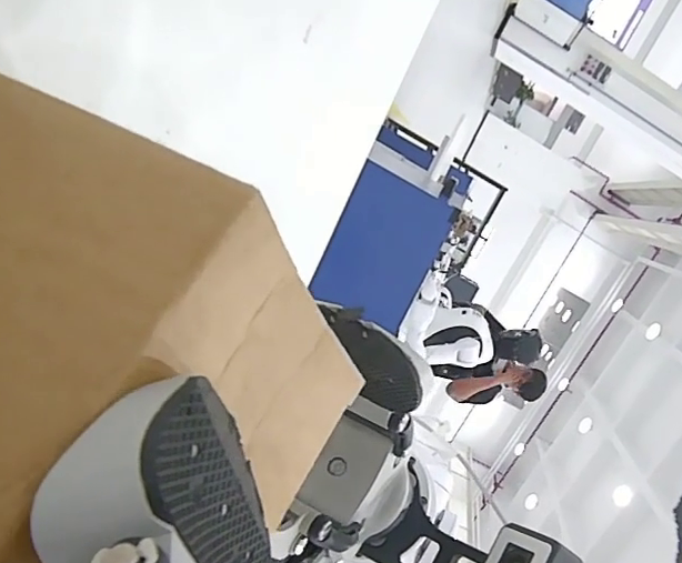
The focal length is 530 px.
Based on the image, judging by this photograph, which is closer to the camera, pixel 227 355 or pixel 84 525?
pixel 84 525

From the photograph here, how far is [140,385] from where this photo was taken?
10.0cm

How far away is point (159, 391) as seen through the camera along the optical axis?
0.095m

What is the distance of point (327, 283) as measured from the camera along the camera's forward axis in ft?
3.953

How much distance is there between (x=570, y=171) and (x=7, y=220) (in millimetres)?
9335

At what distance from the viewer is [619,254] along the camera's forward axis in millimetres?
8507

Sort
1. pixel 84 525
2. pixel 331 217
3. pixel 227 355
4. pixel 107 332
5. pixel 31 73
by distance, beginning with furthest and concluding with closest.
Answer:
pixel 331 217 > pixel 31 73 > pixel 227 355 > pixel 107 332 > pixel 84 525

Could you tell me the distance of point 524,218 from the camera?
8.695m

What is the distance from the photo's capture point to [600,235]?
8521 mm

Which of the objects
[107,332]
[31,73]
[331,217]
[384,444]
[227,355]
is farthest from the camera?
[331,217]

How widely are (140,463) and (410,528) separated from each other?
0.233 m

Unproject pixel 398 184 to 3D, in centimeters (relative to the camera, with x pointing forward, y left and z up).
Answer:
(115.1, -11.9, 19.5)

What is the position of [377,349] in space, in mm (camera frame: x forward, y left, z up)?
(232, -15, -29)

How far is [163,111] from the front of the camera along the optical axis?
235 mm

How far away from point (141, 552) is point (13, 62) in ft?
0.450

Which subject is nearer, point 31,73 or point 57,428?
point 57,428

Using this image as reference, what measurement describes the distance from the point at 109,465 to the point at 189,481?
1.4 cm

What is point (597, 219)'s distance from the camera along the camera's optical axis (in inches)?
333.61

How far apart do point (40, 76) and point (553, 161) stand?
9228 mm

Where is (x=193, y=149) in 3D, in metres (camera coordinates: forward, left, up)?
(0.271, 0.065, 0.058)

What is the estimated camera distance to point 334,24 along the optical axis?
1.177 feet

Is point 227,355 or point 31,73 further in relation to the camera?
point 31,73

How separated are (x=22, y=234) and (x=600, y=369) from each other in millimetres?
9849
